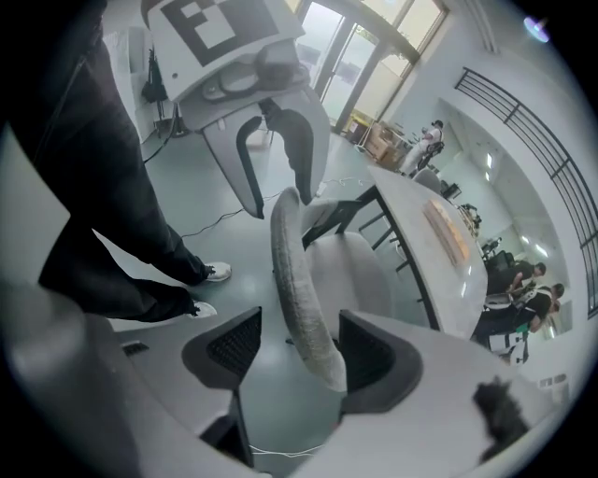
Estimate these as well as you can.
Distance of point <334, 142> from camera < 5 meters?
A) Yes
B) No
A
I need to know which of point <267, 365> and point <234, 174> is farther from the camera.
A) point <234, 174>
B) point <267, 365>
B
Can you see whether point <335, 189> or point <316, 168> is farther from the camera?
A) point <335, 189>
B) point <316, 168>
A
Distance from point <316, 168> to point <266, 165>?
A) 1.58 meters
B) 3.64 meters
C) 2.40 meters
A
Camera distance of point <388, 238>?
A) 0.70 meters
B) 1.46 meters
B
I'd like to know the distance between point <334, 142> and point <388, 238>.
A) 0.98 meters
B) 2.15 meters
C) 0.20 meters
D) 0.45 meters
B
